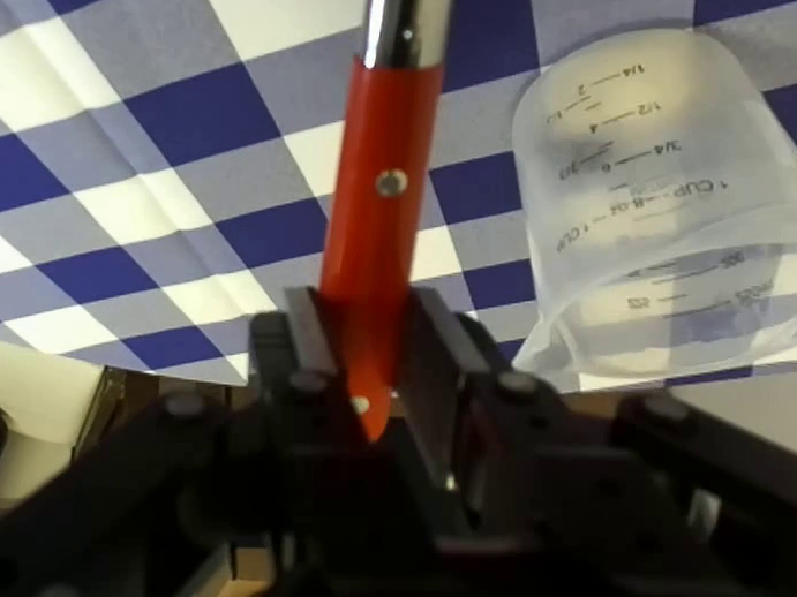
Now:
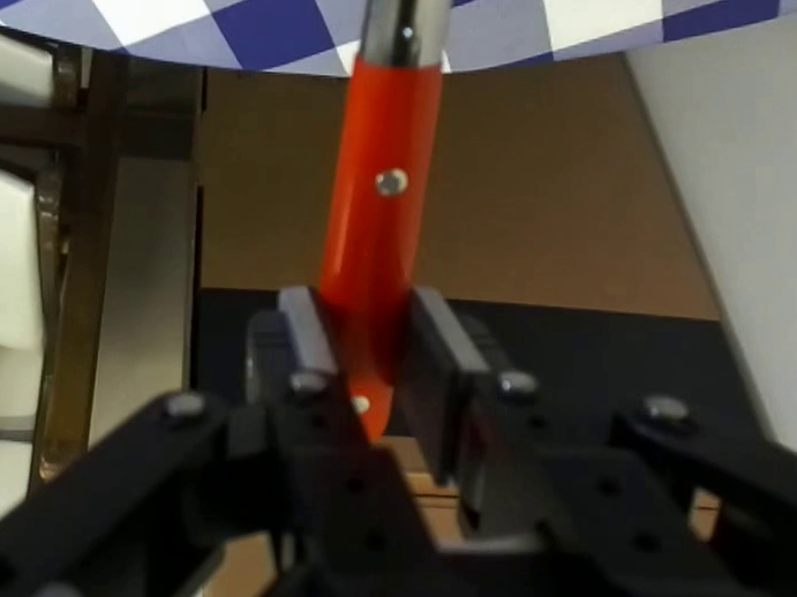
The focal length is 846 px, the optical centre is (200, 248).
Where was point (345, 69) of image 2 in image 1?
hidden
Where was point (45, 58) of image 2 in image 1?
hidden
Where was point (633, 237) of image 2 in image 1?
hidden
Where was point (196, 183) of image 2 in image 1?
hidden
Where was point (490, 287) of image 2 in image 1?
hidden
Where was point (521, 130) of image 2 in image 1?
hidden
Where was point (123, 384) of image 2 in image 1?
hidden
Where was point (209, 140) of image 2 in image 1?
hidden
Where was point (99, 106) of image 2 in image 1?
hidden
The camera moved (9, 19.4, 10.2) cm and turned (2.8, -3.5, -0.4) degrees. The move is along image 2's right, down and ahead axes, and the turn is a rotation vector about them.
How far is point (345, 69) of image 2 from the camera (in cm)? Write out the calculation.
In image 1: hidden, so can't triangulate
Depth: about 39.8 cm
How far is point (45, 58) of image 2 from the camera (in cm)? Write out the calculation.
In image 1: hidden, so can't triangulate
Depth: about 80.9 cm
